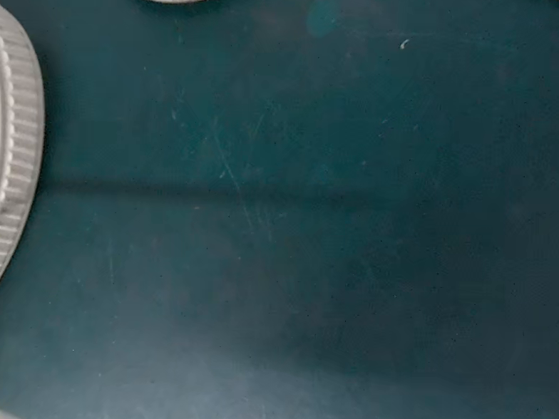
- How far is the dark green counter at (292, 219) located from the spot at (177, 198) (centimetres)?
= 5
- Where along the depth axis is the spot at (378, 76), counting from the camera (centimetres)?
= 20
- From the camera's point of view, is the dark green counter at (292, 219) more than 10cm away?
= Yes
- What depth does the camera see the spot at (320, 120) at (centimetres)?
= 20
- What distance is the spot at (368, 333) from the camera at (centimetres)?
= 19
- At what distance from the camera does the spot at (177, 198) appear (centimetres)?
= 20
